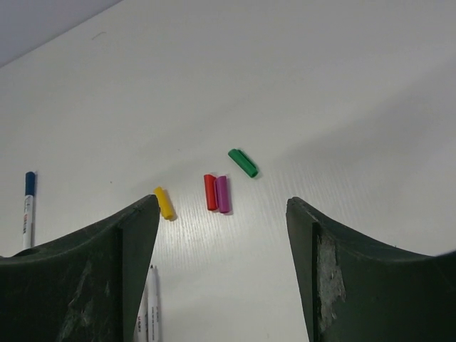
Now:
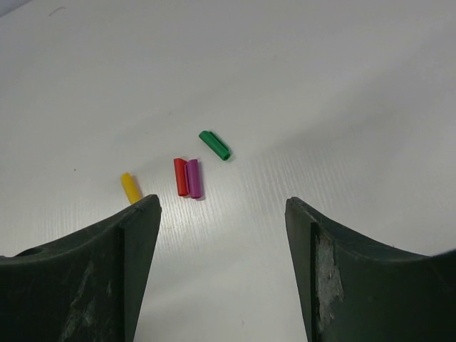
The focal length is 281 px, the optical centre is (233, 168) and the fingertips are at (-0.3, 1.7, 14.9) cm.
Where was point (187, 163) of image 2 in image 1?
[217, 179]
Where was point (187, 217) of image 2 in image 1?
[215, 231]
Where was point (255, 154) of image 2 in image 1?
[281, 173]
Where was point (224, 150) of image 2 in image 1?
[251, 168]
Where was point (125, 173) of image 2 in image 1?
[157, 187]
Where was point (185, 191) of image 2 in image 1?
[214, 206]
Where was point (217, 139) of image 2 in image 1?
[246, 157]
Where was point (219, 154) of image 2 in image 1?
[247, 172]
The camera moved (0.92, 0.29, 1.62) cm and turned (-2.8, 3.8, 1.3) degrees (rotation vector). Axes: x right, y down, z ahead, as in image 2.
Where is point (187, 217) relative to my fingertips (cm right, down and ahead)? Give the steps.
In image 1: (215, 231)
Lens distortion: small
With the camera's turn undone = (215, 231) rotated by (2.8, -3.8, -1.3) degrees = (198, 218)
Parallax in x = 198 - 187 = 11 px
Pixels from centre = 198 - 233 = -35 px
Depth = (focal length × move right - pixels from centre × move ahead) / parallax = (281 × 0.92 - (-35) × 1.62) / 11 = (258.52 - (-56.7)) / 11 = 315.22 / 11 = 28.7 cm
Right of the camera = (x - centre x) × depth / focal length = (187 - 233) × 28.7 / 281 = -4.7 cm
Down from the camera = (y - centre y) × depth / focal length = (217 - 168) × 28.7 / 281 = 5.0 cm
From the fingertips = (right, down, depth) - fingertips = (-4.7, 5.0, 28.7) - (-0.3, 1.7, 14.9) = (-4.4, 3.3, 13.8) cm
Would the fingertips close on that exact spot? no
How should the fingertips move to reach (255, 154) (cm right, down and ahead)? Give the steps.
In image 1: (281, 173)
Lens distortion: small
With the camera's turn undone = (281, 173) rotated by (2.8, -3.8, -1.3) degrees = (262, 158)
Parallax in x = 262 - 255 = 7 px, too small to triangulate
Depth ≈ 29.1 cm
Right of the camera = (x - centre x) × depth / focal length = (255 - 233) × 29.1 / 281 = 2.3 cm
Down from the camera = (y - centre y) × depth / focal length = (154 - 168) × 29.1 / 281 = -1.4 cm
From the fingertips = (right, down, depth) - fingertips = (2.3, -1.4, 29.1) - (-0.3, 1.7, 14.9) = (2.6, -3.1, 14.2) cm
Would the fingertips close on that exact spot? no
